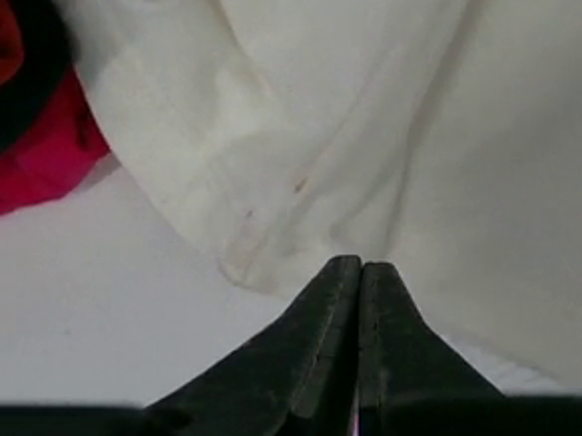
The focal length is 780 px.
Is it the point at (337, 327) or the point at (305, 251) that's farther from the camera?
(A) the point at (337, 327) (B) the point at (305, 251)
(B) the point at (305, 251)
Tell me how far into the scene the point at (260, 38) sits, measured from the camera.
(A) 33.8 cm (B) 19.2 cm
(B) 19.2 cm
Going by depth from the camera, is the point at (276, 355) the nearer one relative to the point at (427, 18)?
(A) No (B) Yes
(B) Yes
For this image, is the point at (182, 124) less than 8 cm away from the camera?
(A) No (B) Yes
(A) No
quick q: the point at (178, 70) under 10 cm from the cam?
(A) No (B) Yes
(A) No
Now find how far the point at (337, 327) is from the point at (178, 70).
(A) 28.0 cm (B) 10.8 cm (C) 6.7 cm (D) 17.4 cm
(B) 10.8 cm
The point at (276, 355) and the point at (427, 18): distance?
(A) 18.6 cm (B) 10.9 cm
(B) 10.9 cm
